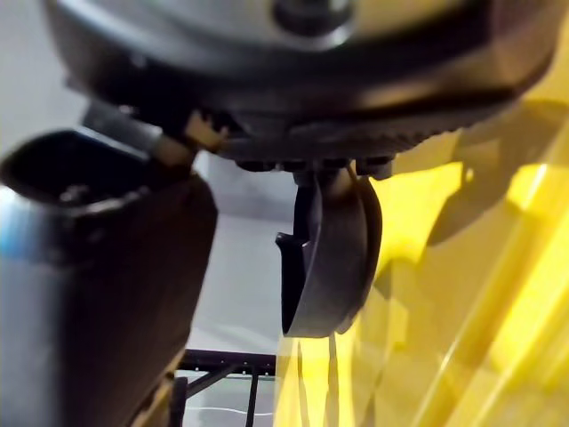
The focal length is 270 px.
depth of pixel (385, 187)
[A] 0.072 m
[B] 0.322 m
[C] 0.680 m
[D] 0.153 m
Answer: [D]
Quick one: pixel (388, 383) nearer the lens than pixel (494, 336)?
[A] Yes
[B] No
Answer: [B]
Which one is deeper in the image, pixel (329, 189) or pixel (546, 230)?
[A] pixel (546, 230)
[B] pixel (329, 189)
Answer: [B]
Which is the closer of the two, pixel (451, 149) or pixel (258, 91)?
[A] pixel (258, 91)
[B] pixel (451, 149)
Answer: [A]
